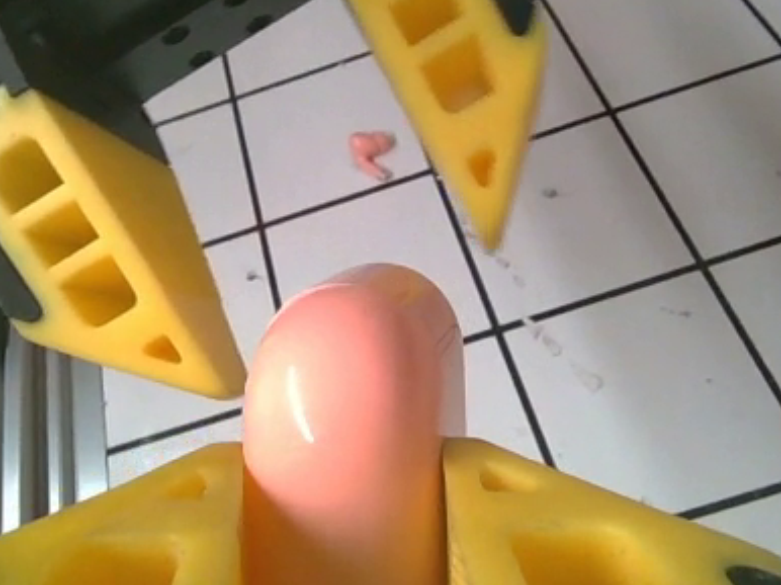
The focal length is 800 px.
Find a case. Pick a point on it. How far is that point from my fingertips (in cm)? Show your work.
Where the fingertips would meet: at (343, 487), depth ~ 9.3 cm
Case: at (349, 407), depth ~ 7.8 cm
Ahead = object depth - fingertip depth = 7.8 - 9.3 = -1.5 cm
Right of the fingertips ~ 0.0 cm
Down from the fingertips ~ -1.3 cm
Total distance = sqrt(ahead**2 + right**2 + down**2) = sqrt((-1.5)**2 + 0.0**2 + (-1.3)**2) = 2.0 cm
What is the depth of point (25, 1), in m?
0.14
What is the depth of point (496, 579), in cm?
6.1
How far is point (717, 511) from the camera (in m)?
0.32
